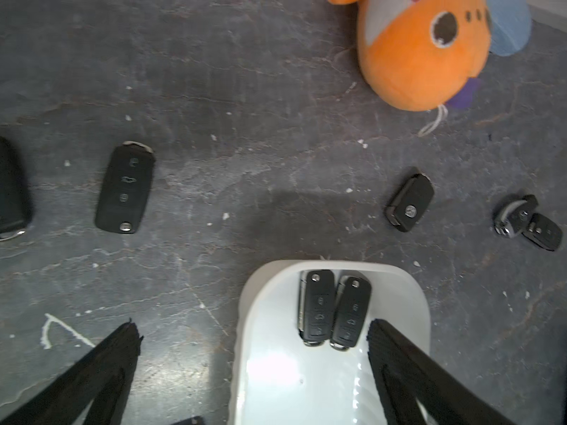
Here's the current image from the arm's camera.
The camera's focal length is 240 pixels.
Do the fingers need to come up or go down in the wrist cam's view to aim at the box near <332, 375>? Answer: Down.
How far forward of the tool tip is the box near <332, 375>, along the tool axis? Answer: 79 mm.
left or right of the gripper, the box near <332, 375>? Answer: Right.
